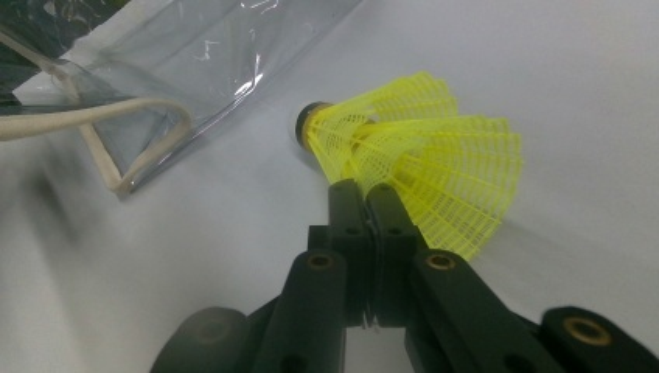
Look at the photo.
Of the yellow shuttlecock at (420, 167) and point (34, 317), the one in front from the camera's view is the yellow shuttlecock at (420, 167).
Out of point (224, 139) and point (334, 297), closest to the camera is point (334, 297).
As far as I can tell, point (53, 320) is 7.5 in from the camera.
Point (263, 146) is at a depth of 7.9 in.
